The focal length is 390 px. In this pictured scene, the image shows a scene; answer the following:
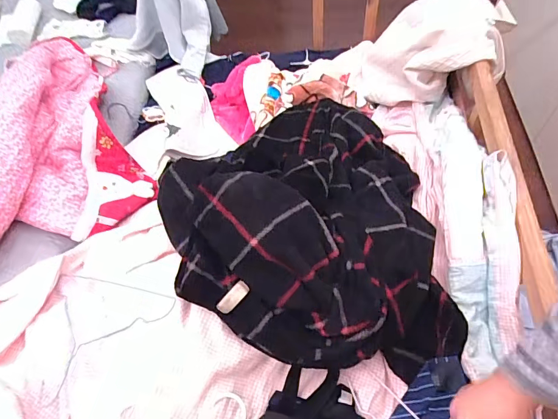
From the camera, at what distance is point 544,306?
618 mm

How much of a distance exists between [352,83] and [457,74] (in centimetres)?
26.9

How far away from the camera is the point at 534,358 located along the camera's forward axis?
399 mm

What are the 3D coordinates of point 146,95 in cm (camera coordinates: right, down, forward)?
(-43.4, -37.1, 126.3)

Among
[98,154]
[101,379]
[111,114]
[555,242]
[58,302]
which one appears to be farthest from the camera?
[555,242]

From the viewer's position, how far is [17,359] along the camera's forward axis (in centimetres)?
68.1

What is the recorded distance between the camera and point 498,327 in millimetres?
632

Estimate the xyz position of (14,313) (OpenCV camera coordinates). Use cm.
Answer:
(-51.9, 20.3, 75.7)

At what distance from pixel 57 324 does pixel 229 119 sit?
0.726 metres

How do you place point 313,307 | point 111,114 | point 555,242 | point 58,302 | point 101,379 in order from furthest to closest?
point 555,242, point 111,114, point 58,302, point 101,379, point 313,307

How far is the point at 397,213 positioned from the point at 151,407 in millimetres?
492

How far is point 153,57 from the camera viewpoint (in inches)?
52.16

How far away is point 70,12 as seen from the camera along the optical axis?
55.11 inches

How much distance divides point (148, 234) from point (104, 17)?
1.031 m

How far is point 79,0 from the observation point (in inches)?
55.72

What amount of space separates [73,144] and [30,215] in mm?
199

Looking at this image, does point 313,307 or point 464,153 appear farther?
point 464,153

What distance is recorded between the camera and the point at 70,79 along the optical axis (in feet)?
3.914

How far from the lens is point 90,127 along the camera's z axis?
0.946 meters

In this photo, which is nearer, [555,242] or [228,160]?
[228,160]

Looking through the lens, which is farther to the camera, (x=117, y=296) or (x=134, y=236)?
(x=134, y=236)

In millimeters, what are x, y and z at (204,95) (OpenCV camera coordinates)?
(-240, -369, 1247)

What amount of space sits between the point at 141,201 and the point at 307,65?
70.6 cm
